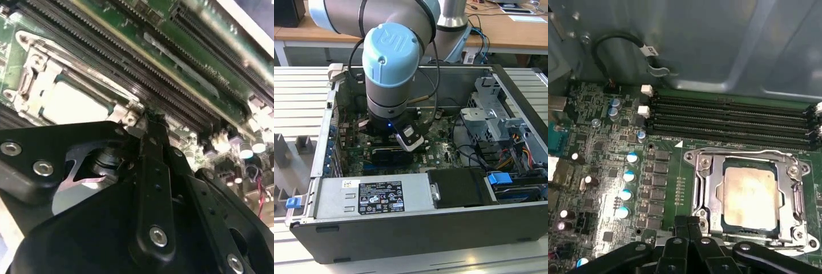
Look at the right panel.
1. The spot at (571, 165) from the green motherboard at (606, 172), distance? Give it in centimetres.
2.8cm
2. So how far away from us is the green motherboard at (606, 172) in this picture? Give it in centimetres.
I'd estimate 17.5cm.
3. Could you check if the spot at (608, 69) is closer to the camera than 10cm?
No
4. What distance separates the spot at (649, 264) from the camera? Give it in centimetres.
Close to 10.2cm.
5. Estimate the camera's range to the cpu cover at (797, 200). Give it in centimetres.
I'd estimate 17.2cm.
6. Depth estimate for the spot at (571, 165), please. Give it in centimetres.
I'd say 17.3cm.
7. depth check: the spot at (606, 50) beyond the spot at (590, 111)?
No
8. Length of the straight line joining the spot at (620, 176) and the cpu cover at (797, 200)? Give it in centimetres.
Approximately 13.5cm.
